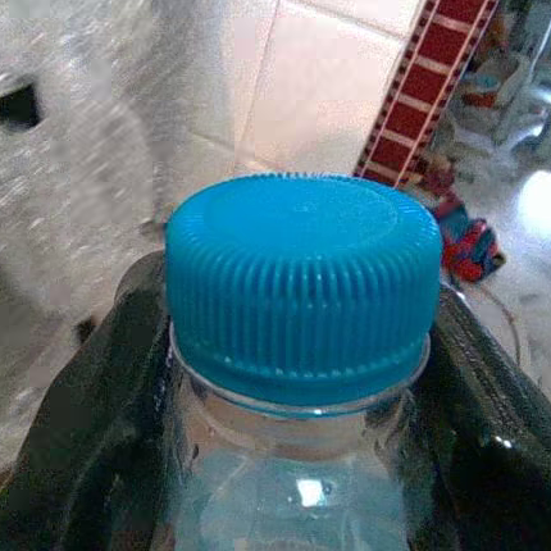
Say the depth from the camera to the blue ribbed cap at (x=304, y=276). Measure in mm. 55
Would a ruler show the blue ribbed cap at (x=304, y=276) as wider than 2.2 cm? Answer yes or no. yes
